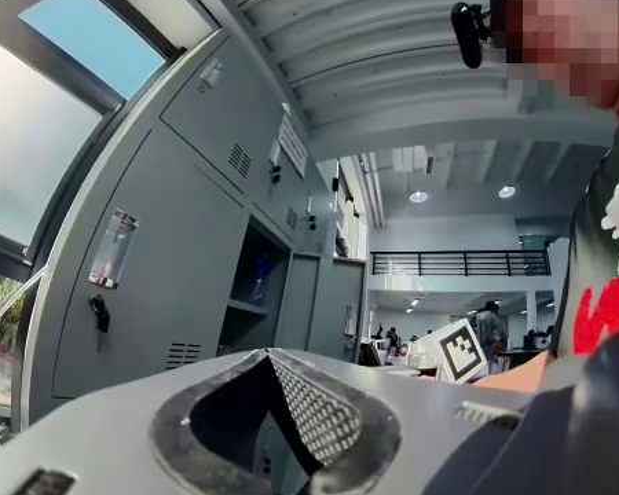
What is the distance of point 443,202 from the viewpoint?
6.377 metres

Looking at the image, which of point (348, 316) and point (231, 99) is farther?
point (348, 316)

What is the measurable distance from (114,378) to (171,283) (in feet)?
0.561

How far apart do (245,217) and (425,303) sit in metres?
7.858

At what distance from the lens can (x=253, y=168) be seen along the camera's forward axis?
50.8cm

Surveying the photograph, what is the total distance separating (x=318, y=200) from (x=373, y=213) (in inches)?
258.50

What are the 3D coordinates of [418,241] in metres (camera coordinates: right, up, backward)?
(3.757, 0.220, -6.991)

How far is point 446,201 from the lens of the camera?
20.775 feet

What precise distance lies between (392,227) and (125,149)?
314.04 inches

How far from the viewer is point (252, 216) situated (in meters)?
0.505

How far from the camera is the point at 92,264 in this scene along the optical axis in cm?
17.0

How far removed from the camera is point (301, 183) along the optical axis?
79.4cm

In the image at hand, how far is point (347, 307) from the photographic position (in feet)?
2.157

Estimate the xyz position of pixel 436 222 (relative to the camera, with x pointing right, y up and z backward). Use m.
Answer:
(4.360, 0.865, -6.818)

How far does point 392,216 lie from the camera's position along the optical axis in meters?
7.207

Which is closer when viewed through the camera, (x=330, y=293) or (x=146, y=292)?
(x=146, y=292)

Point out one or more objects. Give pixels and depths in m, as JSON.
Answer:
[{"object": "closed door", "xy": [151, 277], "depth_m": 0.252}]

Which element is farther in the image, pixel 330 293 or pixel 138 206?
pixel 330 293
